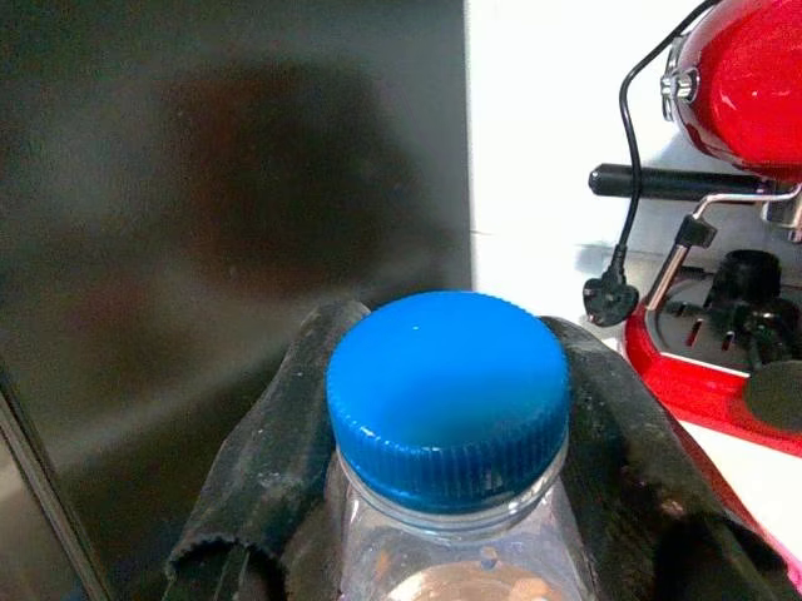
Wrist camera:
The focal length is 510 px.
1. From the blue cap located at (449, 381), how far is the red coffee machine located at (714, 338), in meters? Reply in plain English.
The blue cap located at (449, 381) and the red coffee machine located at (714, 338) sit about 0.406 meters from each other.
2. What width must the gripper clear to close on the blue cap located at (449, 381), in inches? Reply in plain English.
Width-wise, the blue cap located at (449, 381) comes in at 1.1 inches.
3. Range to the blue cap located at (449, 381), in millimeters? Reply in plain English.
Measured from the camera, the blue cap located at (449, 381) is 61 millimeters away.
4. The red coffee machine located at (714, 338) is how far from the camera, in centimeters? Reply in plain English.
The camera is separated from the red coffee machine located at (714, 338) by 39.0 centimeters.
